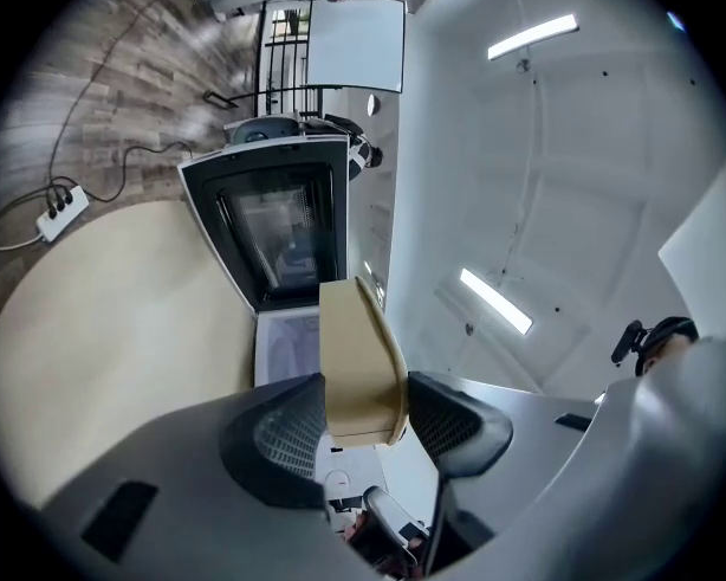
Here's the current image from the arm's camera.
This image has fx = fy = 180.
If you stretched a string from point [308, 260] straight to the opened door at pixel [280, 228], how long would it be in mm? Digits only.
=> 83
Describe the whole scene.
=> A gripper with dark textured fingers holds a tan, box-like object in front of what looks like a microwave with its door open. A pale beige table is beside it, and a white power strip with black plugs lies on the floor. The room has a white ceiling with bright strip lights, and a person wearing a dark cap or headgear is partly visible at the side.
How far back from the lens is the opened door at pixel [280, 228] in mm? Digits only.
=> 279
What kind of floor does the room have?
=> Grey-brown wood-look planks
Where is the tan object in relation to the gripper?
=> The tan object is held between the gripper's two dark fingers.
